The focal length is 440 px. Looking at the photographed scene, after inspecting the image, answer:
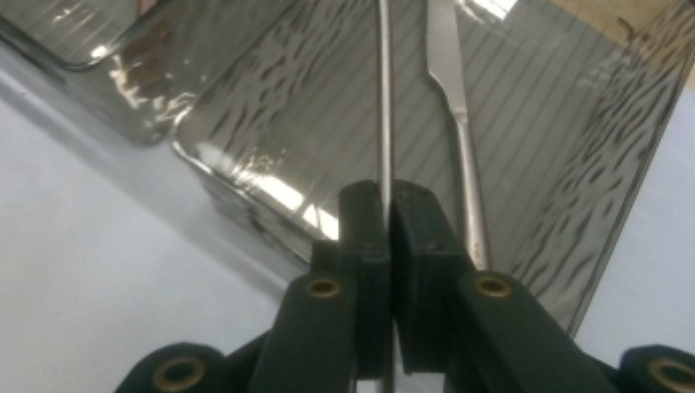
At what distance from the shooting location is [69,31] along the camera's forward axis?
238 mm

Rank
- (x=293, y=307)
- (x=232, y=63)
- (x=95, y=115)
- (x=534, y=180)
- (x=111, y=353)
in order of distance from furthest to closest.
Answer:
1. (x=534, y=180)
2. (x=95, y=115)
3. (x=111, y=353)
4. (x=232, y=63)
5. (x=293, y=307)

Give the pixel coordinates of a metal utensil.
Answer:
[385,91]

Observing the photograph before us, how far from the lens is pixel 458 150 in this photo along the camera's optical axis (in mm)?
244

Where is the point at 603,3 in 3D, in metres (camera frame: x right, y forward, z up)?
(0.168, 0.284, 0.127)

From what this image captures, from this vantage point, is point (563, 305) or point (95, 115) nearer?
point (563, 305)

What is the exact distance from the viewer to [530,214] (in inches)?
9.52

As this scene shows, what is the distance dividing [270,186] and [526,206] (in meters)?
0.140

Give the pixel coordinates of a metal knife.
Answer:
(452, 73)

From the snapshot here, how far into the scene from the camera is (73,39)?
0.237 m

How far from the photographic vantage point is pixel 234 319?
20.9 cm

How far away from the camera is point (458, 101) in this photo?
252 millimetres

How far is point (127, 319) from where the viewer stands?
204 millimetres

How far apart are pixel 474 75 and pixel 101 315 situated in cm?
23.7

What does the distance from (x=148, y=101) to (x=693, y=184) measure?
1.006 feet

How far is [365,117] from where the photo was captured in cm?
24.6

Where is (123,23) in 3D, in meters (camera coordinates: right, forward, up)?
(-0.126, 0.243, 0.098)

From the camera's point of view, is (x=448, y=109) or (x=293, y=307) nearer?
(x=293, y=307)

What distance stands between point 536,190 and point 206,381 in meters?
0.229
